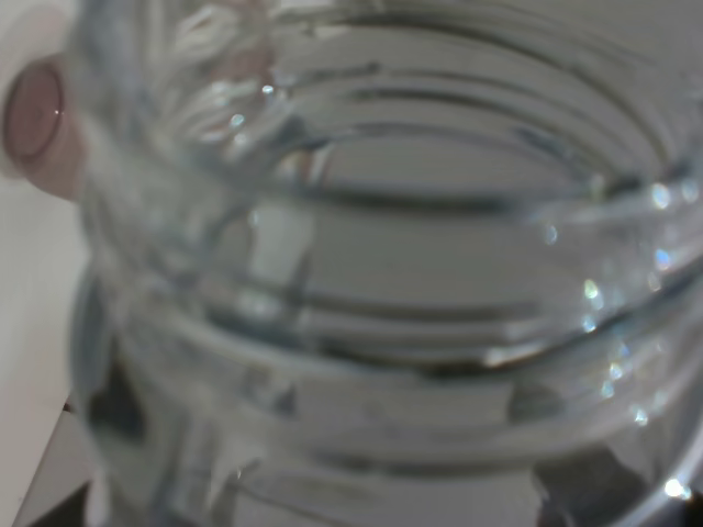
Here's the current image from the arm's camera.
viewer distance to the spot at pixel (21, 176) (cm):
26.0
distance camera to the spot at pixel (63, 166) (cm):
28.5
nearest pick (the spot at pixel (33, 53), the spot at pixel (680, 502)):
spot at pixel (680, 502)
the spot at pixel (40, 154) distance from lens (cm):
26.7
3D dist the spot at pixel (33, 53) to the spot at pixel (15, 108) (cm):
2.1
camera-to-spot at pixel (44, 127) distance (cm):
26.4
the spot at pixel (40, 154) to the spot at pixel (63, 166) dist (cm):
1.8
